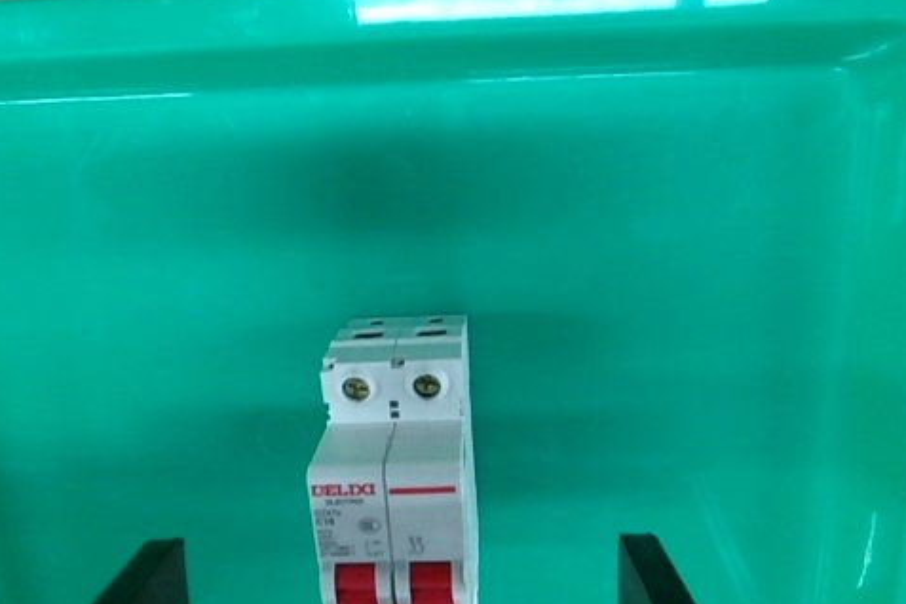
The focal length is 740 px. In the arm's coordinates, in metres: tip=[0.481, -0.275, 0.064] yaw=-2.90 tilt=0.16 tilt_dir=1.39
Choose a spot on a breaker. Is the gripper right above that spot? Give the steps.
Breaker: at (390, 473)
Going straight down, the gripper lands at: (405, 535)
Offset right in the picture ≈ -0.004 m
Offset up in the picture ≈ 0.014 m
Picture right, in the arm's axes = (cos(yaw), sin(yaw)) = (cos(-2.90), sin(-2.90)) = (-0.971, -0.239)
Picture up, in the arm's axes = (-sin(yaw), cos(yaw)) = (0.239, -0.971)
Move = offset right × picture right + offset up × picture up = -0.004 × (-0.971, -0.239) + 0.014 × (0.239, -0.971) = (0.007, -0.013) m
Goal = tip + move = (0.481, -0.275) + (0.007, -0.013) = (0.488, -0.288) m
Distance to move = √(0.007² + (-0.013)²) = 0.015 m
Lined up (within 0.02 m)? 0.015 < 0.02, so yes
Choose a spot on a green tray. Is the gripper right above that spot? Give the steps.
Green tray: at (705, 194)
Going straight down, the gripper lands at: (405, 535)
Offset right in the picture ≈ 0.080 m
Offset up in the picture ≈ 0.069 m
Picture right, in the arm's axes = (cos(yaw), sin(yaw)) = (cos(-2.90), sin(-2.90)) = (-0.971, -0.239)
Picture up, in the arm's axes = (-sin(yaw), cos(yaw)) = (0.239, -0.971)
Move = offset right × picture right + offset up × picture up = 0.080 × (-0.971, -0.239) + 0.069 × (0.239, -0.971) = (-0.061, -0.086) m
Goal = tip + move = (0.481, -0.275) + (-0.061, -0.086) = (0.420, -0.361) m
Distance to move = √((-0.061)² + (-0.086)²) = 0.105 m
Lined up (within 0.02 m)? 0.105 ≥ 0.02, so no
